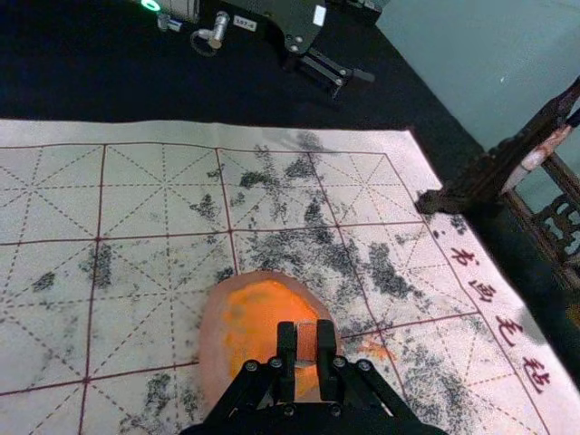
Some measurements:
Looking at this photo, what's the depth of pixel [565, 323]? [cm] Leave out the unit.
31.1
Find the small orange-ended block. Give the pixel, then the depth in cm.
[305, 341], 15.9cm
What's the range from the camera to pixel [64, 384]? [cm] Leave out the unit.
20.3
